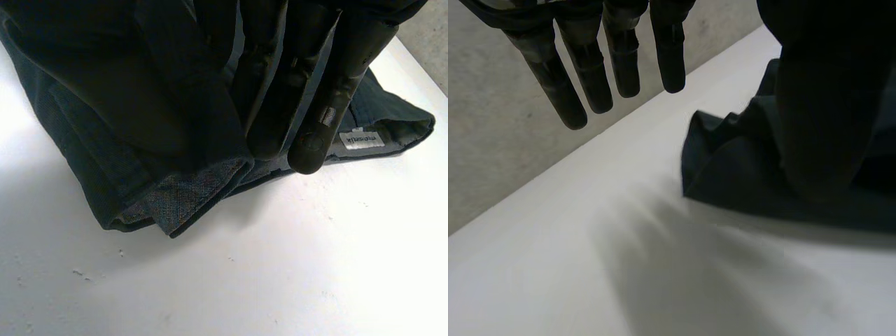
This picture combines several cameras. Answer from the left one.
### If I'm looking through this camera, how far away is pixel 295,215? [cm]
Pixel 295,215 sits about 18.3 centimetres away.

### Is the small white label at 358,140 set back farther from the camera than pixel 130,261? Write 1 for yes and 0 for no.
1

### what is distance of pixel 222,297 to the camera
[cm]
That's 13.3 centimetres.

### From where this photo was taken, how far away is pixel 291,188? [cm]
Looks like 19.4 centimetres.

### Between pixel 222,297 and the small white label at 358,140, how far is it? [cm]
I get 20.0 centimetres.

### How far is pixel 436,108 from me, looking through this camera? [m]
Its depth is about 0.516 metres.

